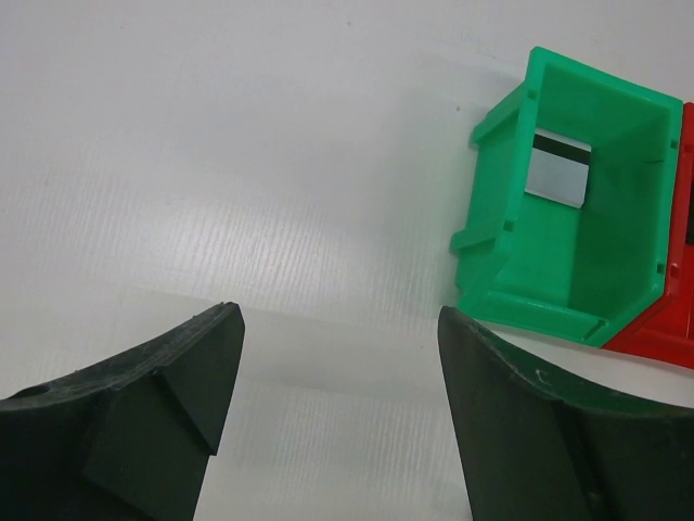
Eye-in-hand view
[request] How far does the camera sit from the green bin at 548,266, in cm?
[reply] Roughly 34.0 centimeters from the viewpoint.
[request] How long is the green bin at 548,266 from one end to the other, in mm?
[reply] around 182 millimeters
